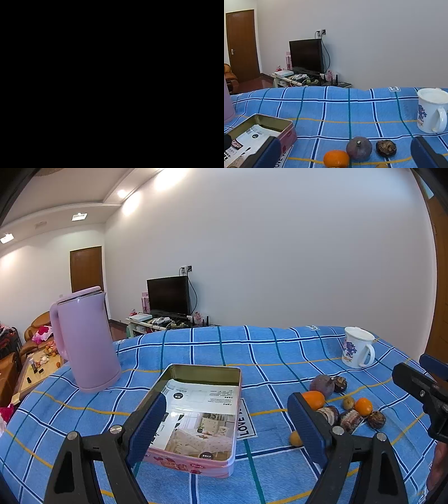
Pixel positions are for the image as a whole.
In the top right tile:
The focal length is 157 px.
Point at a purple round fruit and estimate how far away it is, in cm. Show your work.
Location: (359, 148)
Edge pixels: (345, 149), (372, 149)
Apparent size = 372 − 345 = 27 px
Real size ≈ 5.1 cm
Depth = focal length × real size ÷ apparent size = 157 × 5.1 ÷ 27 = 29.7 cm
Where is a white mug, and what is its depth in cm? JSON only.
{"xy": [434, 110], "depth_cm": 32.9}
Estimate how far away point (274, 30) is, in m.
2.93
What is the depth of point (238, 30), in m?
3.35
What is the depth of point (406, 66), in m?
1.33
